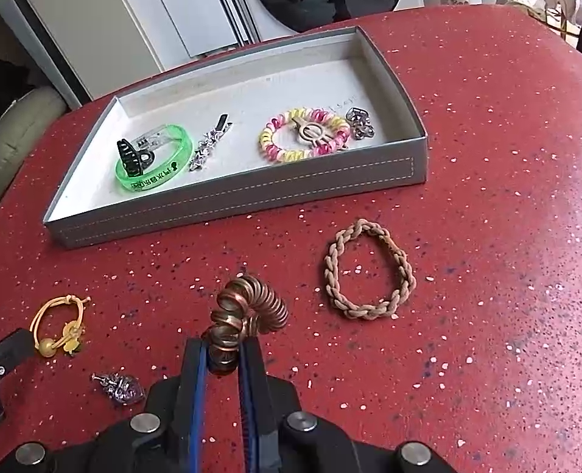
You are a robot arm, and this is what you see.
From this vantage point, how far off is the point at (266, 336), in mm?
I'd say 193 mm.

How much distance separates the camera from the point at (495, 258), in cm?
Close to 19.0 cm.

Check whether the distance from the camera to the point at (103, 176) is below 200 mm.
No.

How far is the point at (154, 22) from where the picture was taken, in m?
Roughly 0.977 m from the viewpoint.

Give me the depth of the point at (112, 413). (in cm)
I'd estimate 17.8 cm.

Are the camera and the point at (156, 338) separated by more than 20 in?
No.

